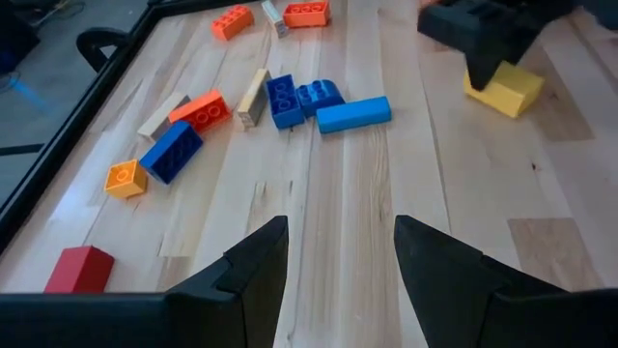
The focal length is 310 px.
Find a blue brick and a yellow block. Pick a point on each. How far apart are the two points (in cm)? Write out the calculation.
Blue brick: at (177, 146), depth ≈ 33.8 cm
Yellow block: at (512, 91), depth ≈ 28.2 cm
Offset in the image plane ≈ 33.2 cm
Depth offset = 33.8 - 28.2 = 5.6 cm
Straight-line distance = √(offset in the image plane² + depth offset²) = √(33.2² + 5.6²) = 33.7 cm
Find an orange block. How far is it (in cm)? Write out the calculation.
Position in the image: (205, 111)
Edges: (192, 100), (206, 130)
Apparent size = √((206 - 192)² + (130 - 100)²) = 33 px
Real size ≈ 3.7 cm
Depth = focal length · real size / apparent size = 310 · 3.7 / 33 = 34.8 cm
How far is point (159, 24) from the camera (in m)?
0.576
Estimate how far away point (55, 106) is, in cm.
226.6
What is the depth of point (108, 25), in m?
2.931
